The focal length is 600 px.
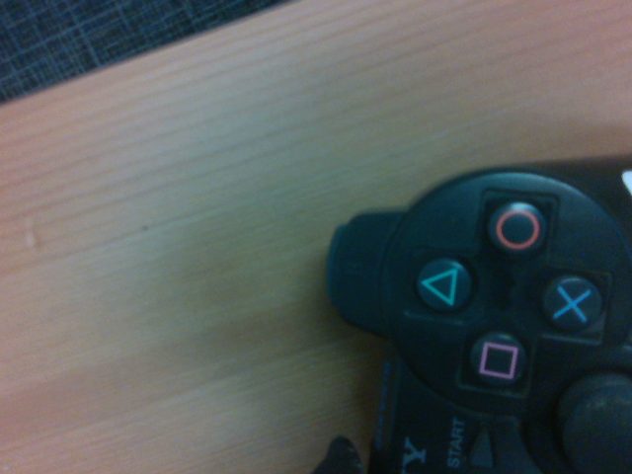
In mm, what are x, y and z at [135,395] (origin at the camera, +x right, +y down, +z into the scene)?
(-44, 40, 147)

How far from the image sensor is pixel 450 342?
10.2 cm

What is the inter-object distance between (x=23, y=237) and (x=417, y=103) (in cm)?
9.6

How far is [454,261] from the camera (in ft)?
0.330

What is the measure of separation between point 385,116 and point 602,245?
5.8 centimetres

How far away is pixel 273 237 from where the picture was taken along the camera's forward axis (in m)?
0.140

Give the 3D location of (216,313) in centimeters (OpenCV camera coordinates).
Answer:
(-2.4, 2.0, 14.2)

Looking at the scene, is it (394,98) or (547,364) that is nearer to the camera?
(547,364)

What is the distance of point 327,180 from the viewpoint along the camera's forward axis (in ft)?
0.453

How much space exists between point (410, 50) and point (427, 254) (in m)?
0.055

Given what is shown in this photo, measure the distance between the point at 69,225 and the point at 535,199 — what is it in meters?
0.101

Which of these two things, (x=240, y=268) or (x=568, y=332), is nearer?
(x=568, y=332)

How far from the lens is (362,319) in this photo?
4.44 inches

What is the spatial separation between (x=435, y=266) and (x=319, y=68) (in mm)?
57

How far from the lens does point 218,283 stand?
0.141 meters

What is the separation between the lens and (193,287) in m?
0.141

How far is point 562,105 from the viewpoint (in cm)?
13.6

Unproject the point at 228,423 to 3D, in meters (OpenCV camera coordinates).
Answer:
(-0.022, 0.048, 0.149)

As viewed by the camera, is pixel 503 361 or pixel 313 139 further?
pixel 313 139

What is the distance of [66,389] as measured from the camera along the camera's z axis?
0.473 feet

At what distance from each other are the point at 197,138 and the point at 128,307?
1.69 inches
